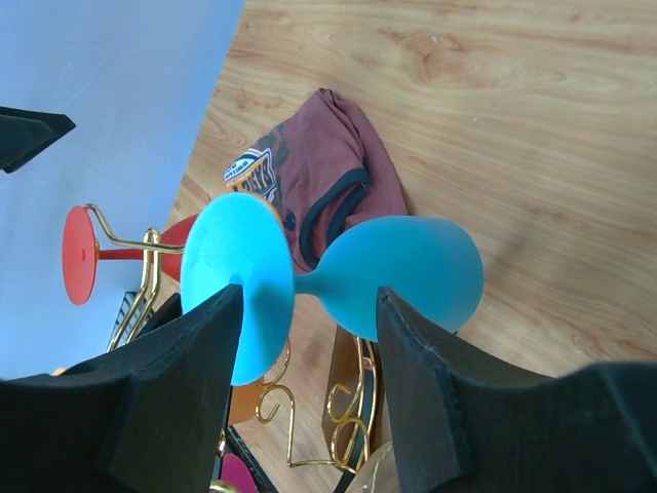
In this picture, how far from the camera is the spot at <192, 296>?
It's 17.7 centimeters away.
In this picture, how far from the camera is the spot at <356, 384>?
It's 43.1 centimeters away.
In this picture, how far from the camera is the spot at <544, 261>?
It's 34.1 centimeters away.
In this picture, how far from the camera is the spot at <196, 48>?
It's 74.3 centimeters away.
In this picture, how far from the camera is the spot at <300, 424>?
It's 49.8 centimeters away.
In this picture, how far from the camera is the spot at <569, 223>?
It's 33.2 centimeters away.
